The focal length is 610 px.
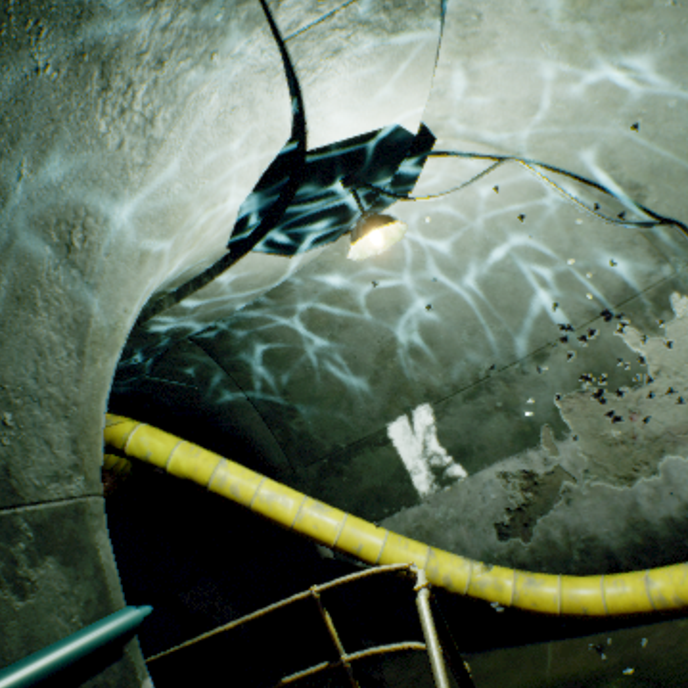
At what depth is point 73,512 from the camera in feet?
9.03

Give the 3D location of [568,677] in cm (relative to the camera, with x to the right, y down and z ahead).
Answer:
(220, 327, 560)

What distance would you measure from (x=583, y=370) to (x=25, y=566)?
5.18m

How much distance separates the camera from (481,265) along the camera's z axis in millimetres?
5984

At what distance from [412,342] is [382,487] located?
6.02 ft

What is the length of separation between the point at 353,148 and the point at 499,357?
316 centimetres

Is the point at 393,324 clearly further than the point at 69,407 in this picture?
Yes

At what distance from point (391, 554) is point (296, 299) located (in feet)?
9.21

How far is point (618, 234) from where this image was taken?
513 centimetres

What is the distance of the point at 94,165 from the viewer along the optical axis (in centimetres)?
276

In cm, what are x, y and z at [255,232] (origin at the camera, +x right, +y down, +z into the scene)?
(-67, -82, 486)

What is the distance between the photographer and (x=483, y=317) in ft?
20.9

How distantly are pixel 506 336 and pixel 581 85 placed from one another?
278 cm

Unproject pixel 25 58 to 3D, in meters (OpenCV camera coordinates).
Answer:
(-1.09, -0.96, 2.26)

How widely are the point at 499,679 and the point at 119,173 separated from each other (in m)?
5.97

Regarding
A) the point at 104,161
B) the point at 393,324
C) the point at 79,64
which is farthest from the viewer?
the point at 393,324

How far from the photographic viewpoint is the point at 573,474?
20.5 feet

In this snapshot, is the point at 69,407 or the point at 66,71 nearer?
the point at 66,71

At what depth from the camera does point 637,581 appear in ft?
18.2

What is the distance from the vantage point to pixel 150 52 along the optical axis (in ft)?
8.87

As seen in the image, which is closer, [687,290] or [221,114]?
[221,114]

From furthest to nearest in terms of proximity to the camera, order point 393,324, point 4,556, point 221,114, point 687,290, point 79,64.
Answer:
1. point 393,324
2. point 687,290
3. point 221,114
4. point 79,64
5. point 4,556

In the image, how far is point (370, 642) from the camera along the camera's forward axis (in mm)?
7050
